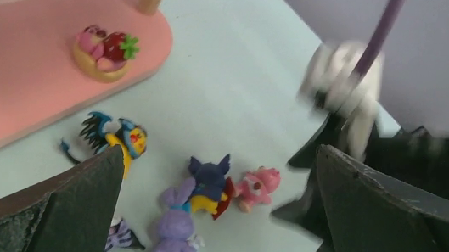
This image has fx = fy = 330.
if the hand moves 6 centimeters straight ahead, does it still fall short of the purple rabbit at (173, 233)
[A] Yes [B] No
B
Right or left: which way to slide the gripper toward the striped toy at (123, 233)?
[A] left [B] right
A
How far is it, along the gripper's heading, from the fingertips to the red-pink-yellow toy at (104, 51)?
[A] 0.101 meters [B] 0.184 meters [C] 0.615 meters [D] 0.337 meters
B
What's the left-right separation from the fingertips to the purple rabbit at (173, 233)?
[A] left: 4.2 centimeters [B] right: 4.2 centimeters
A
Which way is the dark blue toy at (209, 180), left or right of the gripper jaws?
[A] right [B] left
B
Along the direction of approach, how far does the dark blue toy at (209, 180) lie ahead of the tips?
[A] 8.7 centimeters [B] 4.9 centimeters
A
